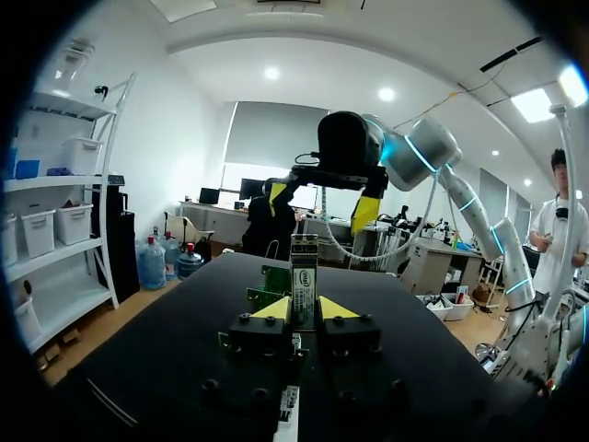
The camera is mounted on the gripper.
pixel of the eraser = Eraser not visible
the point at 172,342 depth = 22 centimetres
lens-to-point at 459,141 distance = 229 centimetres
